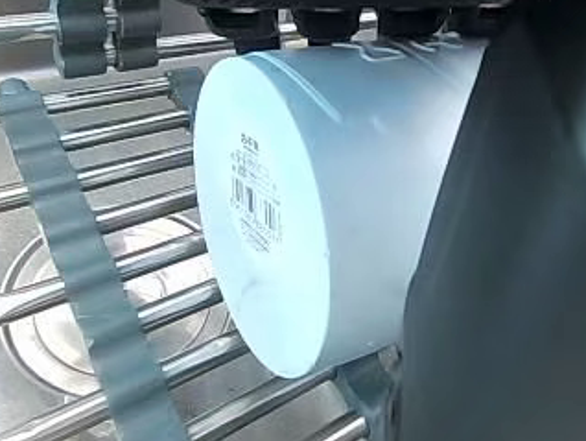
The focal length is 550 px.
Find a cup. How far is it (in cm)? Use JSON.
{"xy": [316, 220], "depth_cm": 8.2}
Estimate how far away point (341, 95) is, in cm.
8.6
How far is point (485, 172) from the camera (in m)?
0.060
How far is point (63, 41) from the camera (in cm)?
16.6
